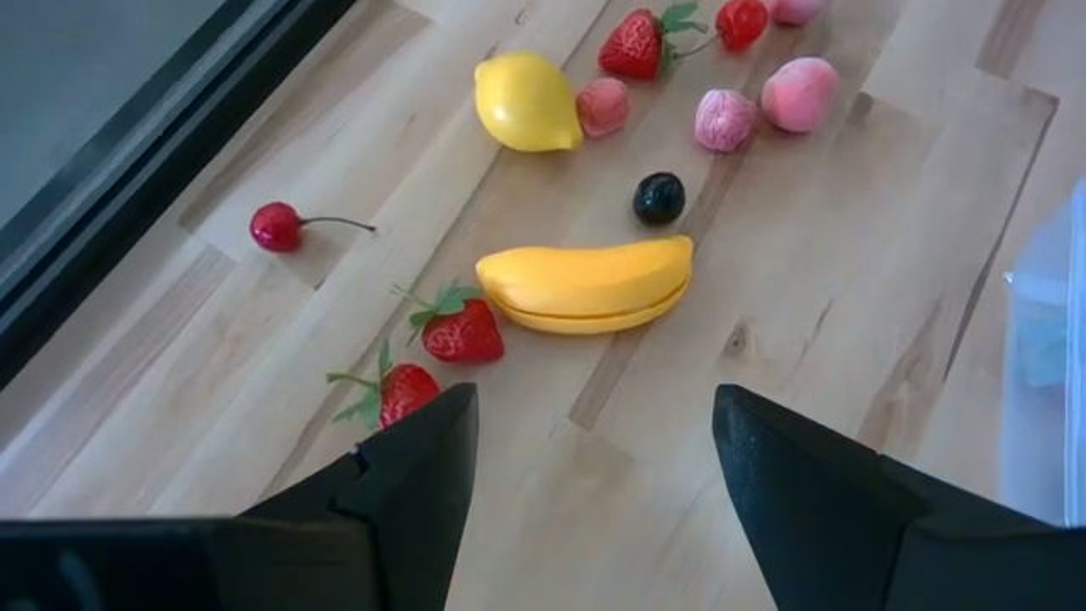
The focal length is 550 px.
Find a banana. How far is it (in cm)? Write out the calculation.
Pixel: (574, 291)
Edges: (487, 295), (687, 281)
Size in pixels = sqrt((687 - 487)^2 + (295 - 281)^2) = 200 px
Actual size ≈ 8.5 cm
Distance = focal length * actual size / size in pixels = 550 * 8.5 / 200 = 23.4 cm
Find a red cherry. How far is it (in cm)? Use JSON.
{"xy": [277, 223], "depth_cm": 25.3}
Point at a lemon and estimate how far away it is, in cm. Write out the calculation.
Pixel: (526, 107)
Edges: (522, 51), (531, 151)
Size in pixels = sqrt((531 - 522)^2 + (151 - 51)^2) = 100 px
Actual size ≈ 4.6 cm
Distance = focal length * actual size / size in pixels = 550 * 4.6 / 100 = 25.3 cm
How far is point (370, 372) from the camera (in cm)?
24.7
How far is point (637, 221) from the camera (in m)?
0.264
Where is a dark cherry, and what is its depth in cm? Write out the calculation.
Pixel: (662, 192)
Edges: (633, 198), (684, 198)
Size in pixels = 684 - 633 = 51 px
Actual size ≈ 2.3 cm
Distance = focal length * actual size / size in pixels = 550 * 2.3 / 51 = 24.8 cm
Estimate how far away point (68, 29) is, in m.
1.496
